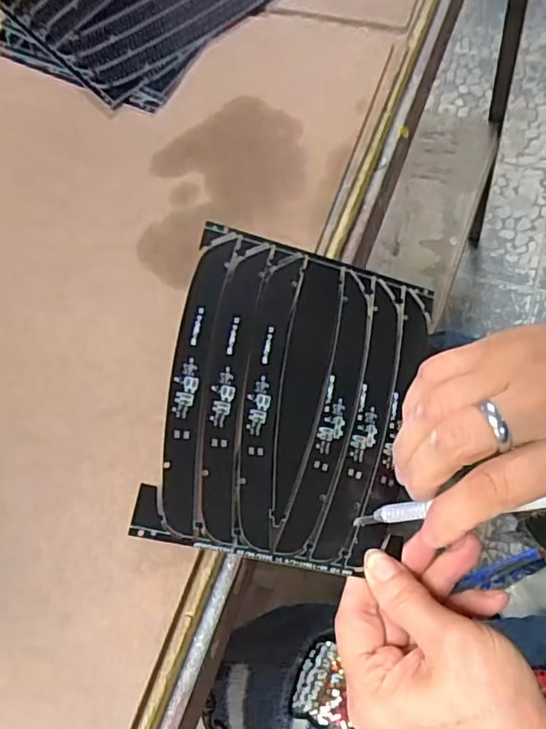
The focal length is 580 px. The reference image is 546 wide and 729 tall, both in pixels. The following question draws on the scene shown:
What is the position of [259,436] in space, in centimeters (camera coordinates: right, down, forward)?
(-0.4, 3.8, 27.0)

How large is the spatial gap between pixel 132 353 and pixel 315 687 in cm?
27.5

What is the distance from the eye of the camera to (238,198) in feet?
1.155

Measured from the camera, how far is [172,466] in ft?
0.850

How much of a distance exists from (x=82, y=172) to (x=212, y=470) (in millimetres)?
203

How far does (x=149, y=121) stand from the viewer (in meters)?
0.392

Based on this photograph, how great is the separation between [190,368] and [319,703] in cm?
27.3

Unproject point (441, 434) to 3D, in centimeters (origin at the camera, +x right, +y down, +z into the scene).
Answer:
(6.4, 2.9, 20.7)

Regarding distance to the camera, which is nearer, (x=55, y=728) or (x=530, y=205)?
(x=55, y=728)

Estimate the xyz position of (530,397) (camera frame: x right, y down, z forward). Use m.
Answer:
(0.096, 0.015, 0.204)

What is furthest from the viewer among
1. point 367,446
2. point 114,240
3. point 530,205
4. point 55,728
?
point 530,205

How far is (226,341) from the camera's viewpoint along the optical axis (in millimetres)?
291

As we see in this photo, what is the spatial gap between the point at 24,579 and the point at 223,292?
6.31 inches

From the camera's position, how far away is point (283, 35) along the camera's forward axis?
416 millimetres

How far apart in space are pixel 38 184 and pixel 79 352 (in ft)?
0.373

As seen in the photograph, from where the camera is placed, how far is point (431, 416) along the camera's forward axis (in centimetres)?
22.0

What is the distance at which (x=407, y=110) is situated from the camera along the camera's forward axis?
0.390 metres

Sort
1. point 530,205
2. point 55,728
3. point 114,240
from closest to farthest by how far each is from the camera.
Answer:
point 55,728 → point 114,240 → point 530,205

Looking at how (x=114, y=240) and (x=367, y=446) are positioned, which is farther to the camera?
(x=114, y=240)

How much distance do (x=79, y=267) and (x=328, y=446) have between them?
0.167 metres

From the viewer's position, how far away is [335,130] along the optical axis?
366mm

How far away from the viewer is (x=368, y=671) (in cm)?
21.0
